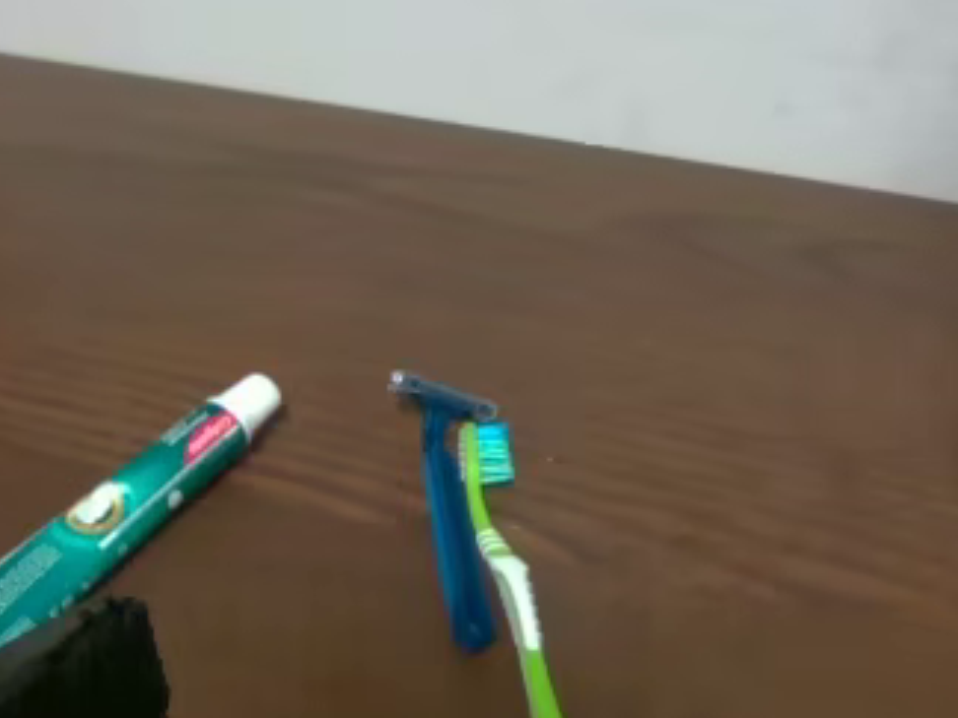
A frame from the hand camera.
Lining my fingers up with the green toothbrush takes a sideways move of 4.0 cm to the left.
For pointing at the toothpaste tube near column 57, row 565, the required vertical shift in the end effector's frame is down.
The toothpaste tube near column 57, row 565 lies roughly 24.8 cm from the fingertips.
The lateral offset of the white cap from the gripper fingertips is 12.2 cm to the left.
